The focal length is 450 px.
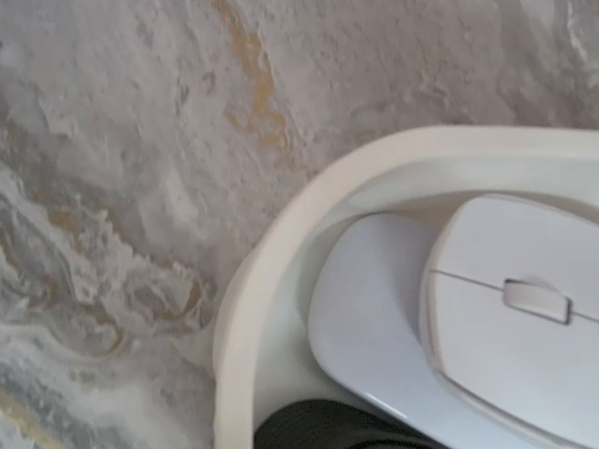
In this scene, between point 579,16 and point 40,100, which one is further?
point 579,16

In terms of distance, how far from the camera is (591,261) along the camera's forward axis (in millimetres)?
127

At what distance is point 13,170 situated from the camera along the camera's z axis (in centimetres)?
12.0

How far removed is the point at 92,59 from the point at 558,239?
0.14 meters

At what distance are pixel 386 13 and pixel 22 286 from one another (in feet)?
0.49

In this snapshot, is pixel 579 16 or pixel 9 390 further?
pixel 579 16

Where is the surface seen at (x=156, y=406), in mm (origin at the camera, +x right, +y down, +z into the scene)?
(-43, 51, 128)

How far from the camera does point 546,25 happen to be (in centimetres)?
20.1

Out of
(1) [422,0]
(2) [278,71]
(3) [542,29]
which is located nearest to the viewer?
(2) [278,71]

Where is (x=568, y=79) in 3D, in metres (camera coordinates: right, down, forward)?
(0.105, -0.054, 0.203)

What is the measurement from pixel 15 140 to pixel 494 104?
0.17m

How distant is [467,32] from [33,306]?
0.581ft

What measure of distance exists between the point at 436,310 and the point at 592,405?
4.2 centimetres

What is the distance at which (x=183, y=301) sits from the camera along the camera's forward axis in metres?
0.14

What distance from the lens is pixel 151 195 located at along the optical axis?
13.5 cm

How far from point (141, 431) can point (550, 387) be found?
106 millimetres

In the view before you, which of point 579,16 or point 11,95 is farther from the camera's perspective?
point 579,16

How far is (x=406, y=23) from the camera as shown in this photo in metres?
0.18

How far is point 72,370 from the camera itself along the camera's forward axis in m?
0.12

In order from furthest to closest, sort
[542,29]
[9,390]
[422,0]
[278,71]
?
[542,29] > [422,0] > [278,71] > [9,390]

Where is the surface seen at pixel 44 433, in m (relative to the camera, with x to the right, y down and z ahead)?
(-0.072, 0.055, 0.116)

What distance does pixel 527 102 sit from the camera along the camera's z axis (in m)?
0.19

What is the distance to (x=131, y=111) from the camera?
0.442 feet
